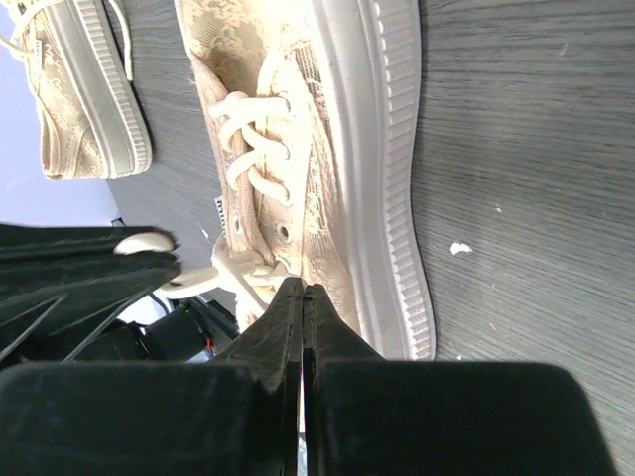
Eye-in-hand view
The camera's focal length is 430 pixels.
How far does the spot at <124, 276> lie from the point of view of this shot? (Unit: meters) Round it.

0.14

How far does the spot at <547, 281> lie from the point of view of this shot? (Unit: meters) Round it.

0.15

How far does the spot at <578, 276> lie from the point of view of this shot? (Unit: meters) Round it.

0.14

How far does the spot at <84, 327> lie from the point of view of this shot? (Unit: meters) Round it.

0.16

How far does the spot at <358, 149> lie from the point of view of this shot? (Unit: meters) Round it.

0.14

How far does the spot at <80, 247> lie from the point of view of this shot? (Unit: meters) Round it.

0.14

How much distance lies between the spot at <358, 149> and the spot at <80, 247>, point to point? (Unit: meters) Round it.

0.10

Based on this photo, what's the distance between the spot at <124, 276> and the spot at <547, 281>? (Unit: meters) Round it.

0.15

